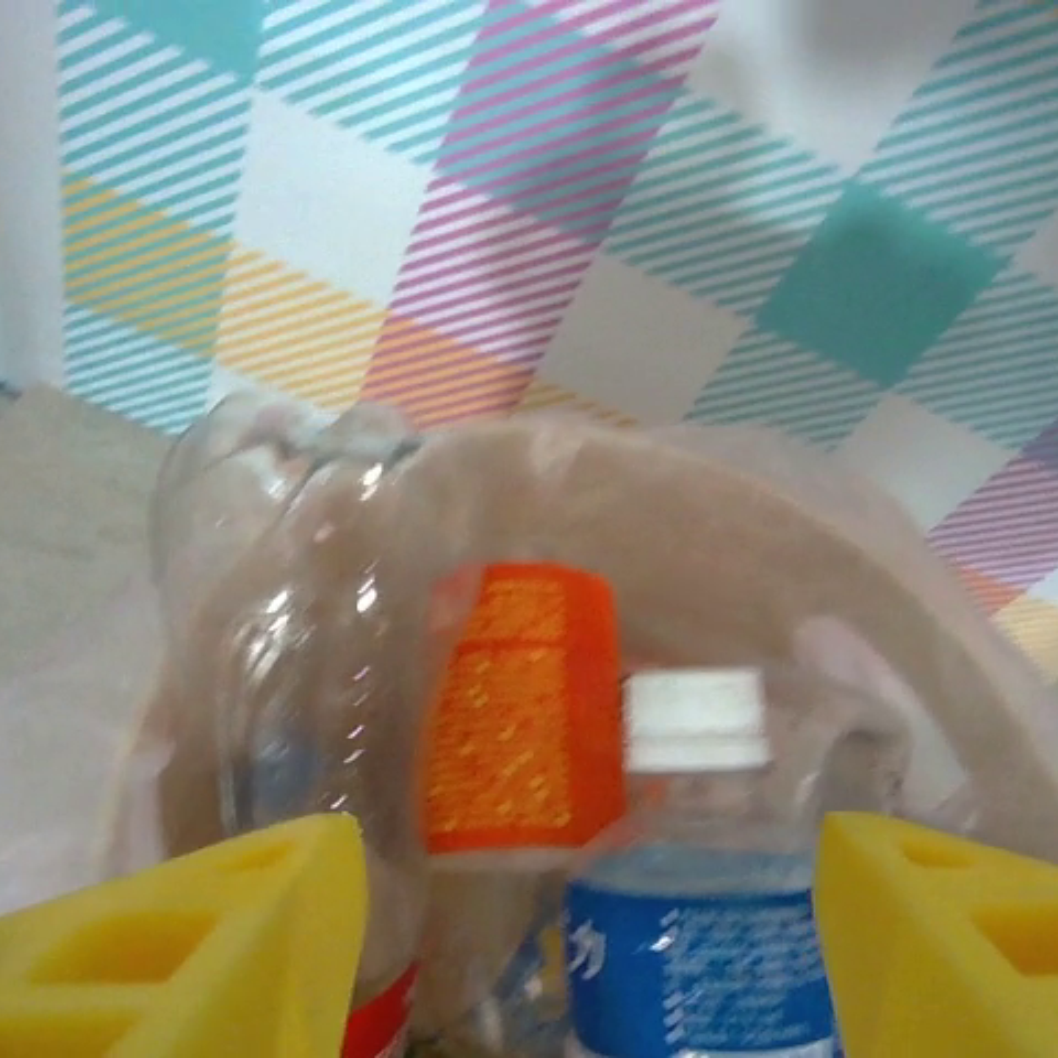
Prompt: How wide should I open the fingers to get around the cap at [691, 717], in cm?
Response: 2.1 cm

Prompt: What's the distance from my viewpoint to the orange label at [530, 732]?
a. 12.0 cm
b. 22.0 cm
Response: b. 22.0 cm

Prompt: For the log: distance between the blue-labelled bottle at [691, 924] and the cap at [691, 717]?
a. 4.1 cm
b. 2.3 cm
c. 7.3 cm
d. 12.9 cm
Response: a. 4.1 cm

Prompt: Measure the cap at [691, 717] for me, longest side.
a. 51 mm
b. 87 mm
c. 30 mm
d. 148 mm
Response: c. 30 mm

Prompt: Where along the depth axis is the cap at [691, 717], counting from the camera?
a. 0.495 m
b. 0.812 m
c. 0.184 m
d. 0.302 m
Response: c. 0.184 m

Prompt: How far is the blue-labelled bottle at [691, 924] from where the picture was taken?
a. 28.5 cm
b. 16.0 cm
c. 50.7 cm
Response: b. 16.0 cm

